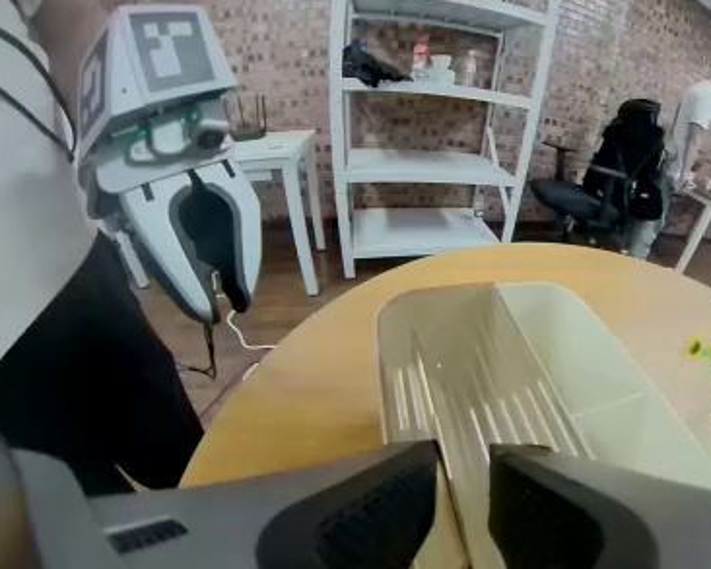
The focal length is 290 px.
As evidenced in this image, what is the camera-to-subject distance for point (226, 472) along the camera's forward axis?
8.95 inches

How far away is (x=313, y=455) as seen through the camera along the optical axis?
0.23 m

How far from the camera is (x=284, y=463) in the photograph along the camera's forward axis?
22.9cm

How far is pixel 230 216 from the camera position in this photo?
20.6 cm

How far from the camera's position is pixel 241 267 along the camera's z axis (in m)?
0.20

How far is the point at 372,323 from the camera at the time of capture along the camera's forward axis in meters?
0.36
